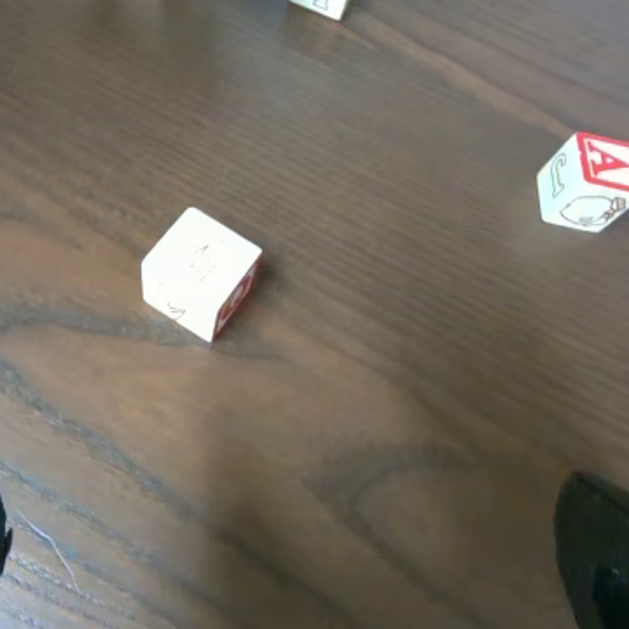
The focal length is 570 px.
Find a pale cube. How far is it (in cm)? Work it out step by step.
Pixel: (587, 180)
Opposite edges: (582, 230), (601, 137)
Apparent size = √((601 − 582)² + (230 − 137)²) = 95 px
Actual size ≈ 4.1 cm
Depth = focal length × actual size / apparent size = 570 × 4.1 / 95 = 24.6 cm
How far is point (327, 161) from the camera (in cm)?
25.5
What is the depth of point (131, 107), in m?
0.25
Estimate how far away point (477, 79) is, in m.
0.30
